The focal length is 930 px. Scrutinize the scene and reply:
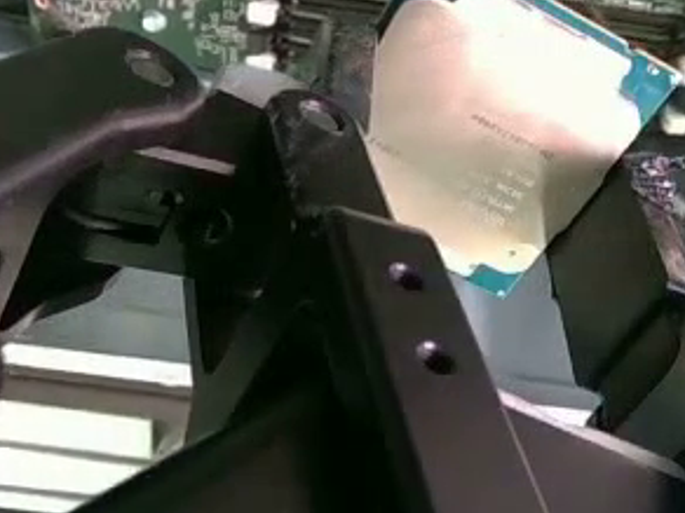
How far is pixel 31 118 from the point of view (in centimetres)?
8.9

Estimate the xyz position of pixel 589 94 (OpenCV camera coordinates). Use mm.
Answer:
(38, -25, 138)

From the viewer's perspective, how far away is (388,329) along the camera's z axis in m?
0.079

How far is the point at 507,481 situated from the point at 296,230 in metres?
0.035

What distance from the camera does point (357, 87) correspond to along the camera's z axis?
0.413 ft

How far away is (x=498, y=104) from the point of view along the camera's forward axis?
0.141 m

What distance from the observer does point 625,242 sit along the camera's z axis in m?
0.137

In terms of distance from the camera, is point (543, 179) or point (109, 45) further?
point (543, 179)

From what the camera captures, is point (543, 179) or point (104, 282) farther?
point (543, 179)

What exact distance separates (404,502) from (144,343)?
16.8 cm

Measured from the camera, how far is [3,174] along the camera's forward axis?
0.081 meters

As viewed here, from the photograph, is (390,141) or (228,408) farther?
(390,141)

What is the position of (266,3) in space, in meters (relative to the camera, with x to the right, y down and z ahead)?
(-0.025, -0.083, 0.302)

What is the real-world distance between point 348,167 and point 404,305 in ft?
0.089

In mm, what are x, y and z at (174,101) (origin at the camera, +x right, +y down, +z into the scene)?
(-18, -17, 101)

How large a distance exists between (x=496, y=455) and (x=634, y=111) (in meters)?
0.084

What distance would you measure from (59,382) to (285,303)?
0.486 feet

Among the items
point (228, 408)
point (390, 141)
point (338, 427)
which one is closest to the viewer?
point (338, 427)

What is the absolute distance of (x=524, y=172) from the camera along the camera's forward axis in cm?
14.8

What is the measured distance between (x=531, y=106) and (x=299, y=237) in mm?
61

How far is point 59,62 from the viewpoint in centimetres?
9.7

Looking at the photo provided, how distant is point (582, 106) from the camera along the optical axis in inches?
5.51

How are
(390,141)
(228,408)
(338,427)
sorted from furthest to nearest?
(390,141), (228,408), (338,427)
